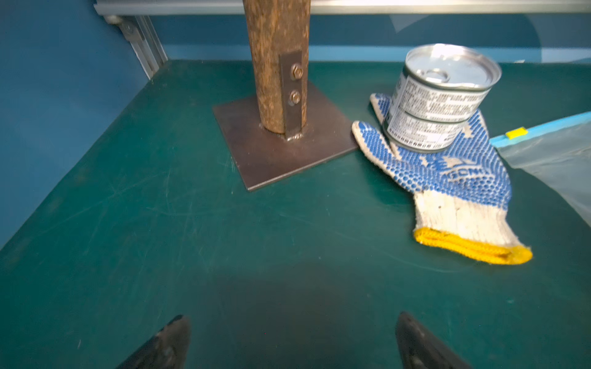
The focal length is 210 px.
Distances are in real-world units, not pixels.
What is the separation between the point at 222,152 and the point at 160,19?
263 millimetres

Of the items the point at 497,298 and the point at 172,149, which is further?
the point at 172,149

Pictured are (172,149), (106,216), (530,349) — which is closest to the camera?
(530,349)

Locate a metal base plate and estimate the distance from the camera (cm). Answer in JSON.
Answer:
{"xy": [282, 143], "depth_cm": 22.0}

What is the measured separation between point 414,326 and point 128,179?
0.837ft

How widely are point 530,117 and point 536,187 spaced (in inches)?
4.03

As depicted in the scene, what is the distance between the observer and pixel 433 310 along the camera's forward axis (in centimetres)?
13.4

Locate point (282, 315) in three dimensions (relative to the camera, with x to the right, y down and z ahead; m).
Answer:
(-0.006, 0.071, 0.136)

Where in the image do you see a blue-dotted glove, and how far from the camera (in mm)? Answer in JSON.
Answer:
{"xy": [464, 179], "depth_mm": 180}

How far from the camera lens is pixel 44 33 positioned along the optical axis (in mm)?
234

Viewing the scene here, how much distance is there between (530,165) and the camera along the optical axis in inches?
7.45

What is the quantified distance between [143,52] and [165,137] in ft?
0.69

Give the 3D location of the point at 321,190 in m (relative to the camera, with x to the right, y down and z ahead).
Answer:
(0.027, -0.008, 0.188)

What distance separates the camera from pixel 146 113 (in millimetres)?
268

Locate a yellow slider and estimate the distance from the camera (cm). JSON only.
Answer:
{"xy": [516, 133], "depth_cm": 20.6}

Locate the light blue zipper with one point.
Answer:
[543,126]

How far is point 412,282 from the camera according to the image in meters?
0.14

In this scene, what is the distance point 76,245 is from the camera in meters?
0.17

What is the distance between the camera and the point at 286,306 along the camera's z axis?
13.9 centimetres

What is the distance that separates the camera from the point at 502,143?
205mm

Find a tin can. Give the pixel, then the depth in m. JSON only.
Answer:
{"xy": [441, 95], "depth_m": 0.159}

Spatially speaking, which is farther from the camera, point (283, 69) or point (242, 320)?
point (283, 69)
